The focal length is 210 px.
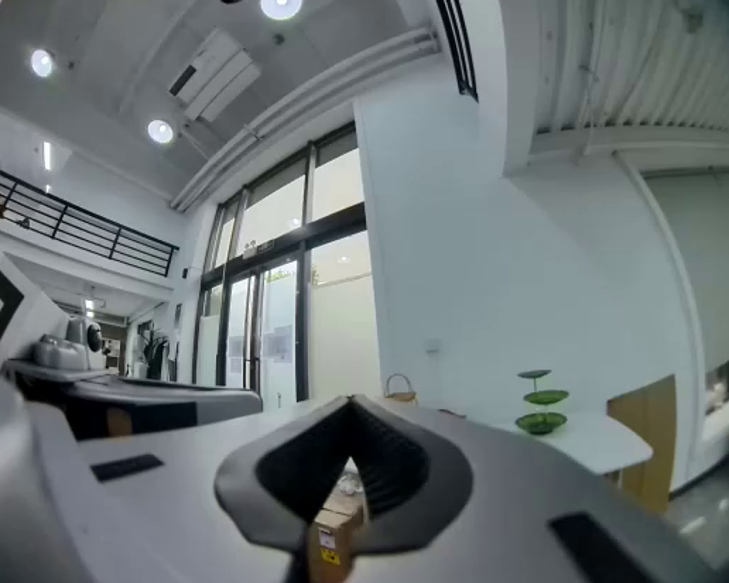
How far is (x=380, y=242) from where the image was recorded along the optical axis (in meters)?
1.72

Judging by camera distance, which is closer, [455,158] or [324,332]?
[455,158]

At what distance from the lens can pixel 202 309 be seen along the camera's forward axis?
11.114 feet

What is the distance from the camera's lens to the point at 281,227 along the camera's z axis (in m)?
2.89

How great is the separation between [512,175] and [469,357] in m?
1.41

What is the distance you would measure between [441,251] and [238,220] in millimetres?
3720

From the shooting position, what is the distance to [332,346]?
2.07m

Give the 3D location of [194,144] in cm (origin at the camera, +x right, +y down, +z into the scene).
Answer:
(-337.0, -293.4, 300.5)

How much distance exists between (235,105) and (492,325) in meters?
4.92

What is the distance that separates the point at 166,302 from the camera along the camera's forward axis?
3.60 meters

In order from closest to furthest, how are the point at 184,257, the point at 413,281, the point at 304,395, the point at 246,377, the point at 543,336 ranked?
the point at 543,336 < the point at 413,281 < the point at 304,395 < the point at 246,377 < the point at 184,257

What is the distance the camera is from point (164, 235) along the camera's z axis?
142.15 inches

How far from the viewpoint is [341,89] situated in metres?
2.54

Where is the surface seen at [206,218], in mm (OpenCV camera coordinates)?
(-3399, -1588, 3813)

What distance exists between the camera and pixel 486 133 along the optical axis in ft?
4.37

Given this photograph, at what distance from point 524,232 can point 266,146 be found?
13.539 ft

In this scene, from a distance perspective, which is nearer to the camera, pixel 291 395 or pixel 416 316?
pixel 416 316

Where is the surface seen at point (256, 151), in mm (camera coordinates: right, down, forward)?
(-1996, -2612, 3264)

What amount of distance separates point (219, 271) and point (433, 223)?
346.9 centimetres

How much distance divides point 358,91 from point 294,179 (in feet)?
5.76

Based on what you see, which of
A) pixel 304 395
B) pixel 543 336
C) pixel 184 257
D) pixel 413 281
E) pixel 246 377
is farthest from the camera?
pixel 184 257

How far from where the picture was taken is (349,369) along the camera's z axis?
1.93 m
